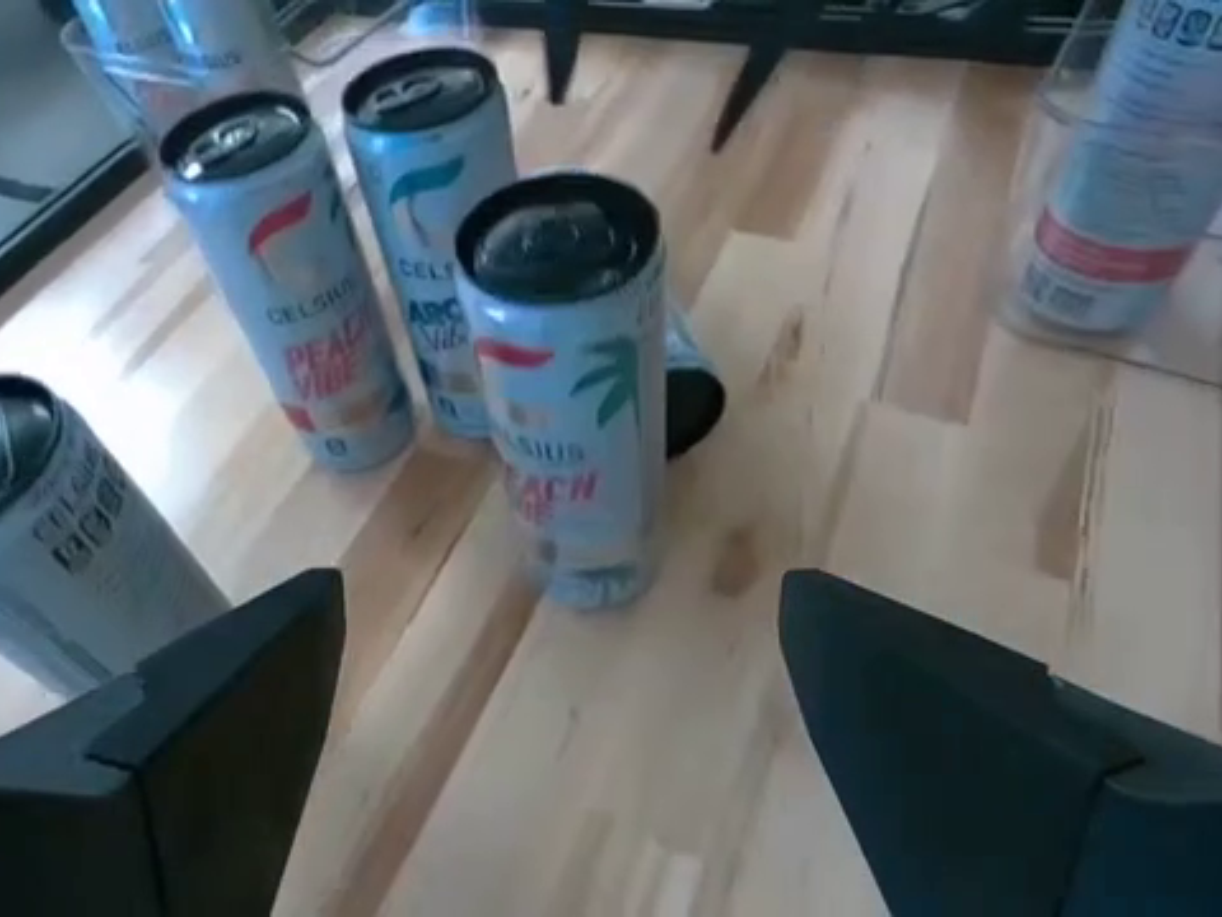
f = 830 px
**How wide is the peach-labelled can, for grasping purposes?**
Roughly 0.050 m.

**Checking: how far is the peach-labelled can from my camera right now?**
Roughly 0.219 m.

